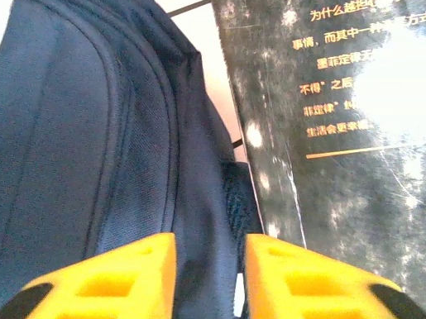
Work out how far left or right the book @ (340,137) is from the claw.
right: 47 mm

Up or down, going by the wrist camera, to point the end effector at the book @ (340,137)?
up

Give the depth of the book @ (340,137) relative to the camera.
roughly 119 mm

